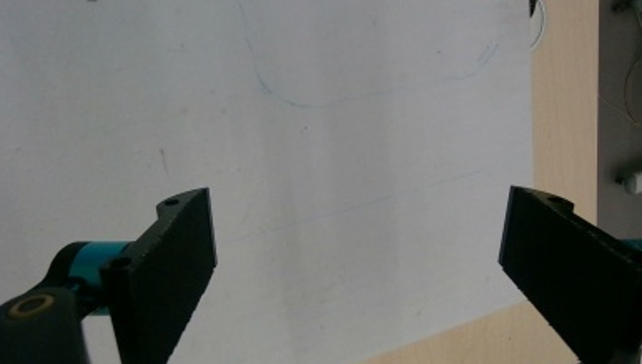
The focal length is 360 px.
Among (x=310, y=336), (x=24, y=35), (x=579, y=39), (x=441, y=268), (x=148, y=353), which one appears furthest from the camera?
(x=579, y=39)

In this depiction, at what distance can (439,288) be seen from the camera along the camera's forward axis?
0.926 feet

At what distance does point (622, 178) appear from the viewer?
1.32 m

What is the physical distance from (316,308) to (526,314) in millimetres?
221

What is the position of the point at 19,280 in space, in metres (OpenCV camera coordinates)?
(-0.168, 0.055, 0.199)

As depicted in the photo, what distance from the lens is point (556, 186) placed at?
327 millimetres

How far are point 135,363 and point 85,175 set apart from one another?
0.552ft

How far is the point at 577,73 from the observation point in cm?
31.2

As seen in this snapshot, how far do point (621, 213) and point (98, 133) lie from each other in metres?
1.72

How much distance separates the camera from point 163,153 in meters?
0.21

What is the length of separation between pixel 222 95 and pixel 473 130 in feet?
0.58

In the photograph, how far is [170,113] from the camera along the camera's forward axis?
8.10 inches

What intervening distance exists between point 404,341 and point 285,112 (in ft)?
0.65

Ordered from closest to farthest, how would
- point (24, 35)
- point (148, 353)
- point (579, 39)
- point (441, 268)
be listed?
point (148, 353)
point (24, 35)
point (441, 268)
point (579, 39)

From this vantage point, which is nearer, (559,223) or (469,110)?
(559,223)

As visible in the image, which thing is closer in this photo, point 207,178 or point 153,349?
point 153,349

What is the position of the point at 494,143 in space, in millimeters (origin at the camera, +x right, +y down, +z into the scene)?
(131, -29, 273)

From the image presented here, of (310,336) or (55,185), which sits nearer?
(55,185)

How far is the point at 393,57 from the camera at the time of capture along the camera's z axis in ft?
0.78

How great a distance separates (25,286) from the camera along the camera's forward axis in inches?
7.88

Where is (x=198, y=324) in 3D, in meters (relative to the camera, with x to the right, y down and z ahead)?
(-0.079, 0.093, 0.232)

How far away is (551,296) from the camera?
0.276ft

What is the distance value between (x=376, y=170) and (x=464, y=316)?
0.15 m
